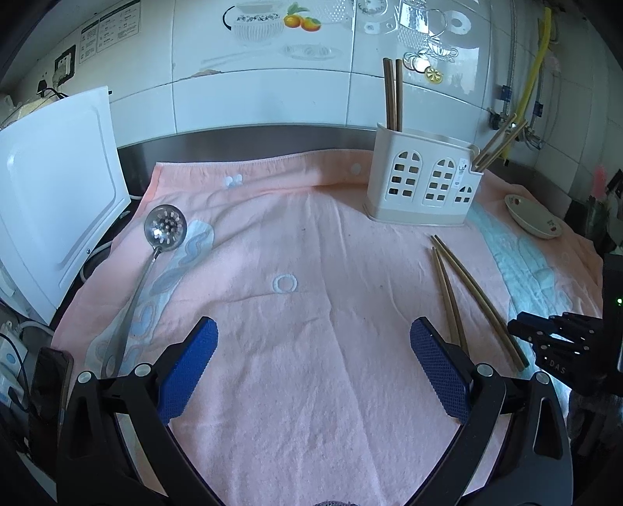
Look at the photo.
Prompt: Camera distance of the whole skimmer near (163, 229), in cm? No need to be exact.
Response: 27 centimetres

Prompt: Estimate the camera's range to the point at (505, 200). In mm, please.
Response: 441 millimetres

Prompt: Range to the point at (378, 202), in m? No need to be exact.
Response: 0.35 metres

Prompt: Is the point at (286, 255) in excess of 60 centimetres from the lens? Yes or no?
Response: no

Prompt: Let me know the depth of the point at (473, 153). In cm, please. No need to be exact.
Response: 28 centimetres

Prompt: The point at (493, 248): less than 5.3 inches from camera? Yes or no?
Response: no

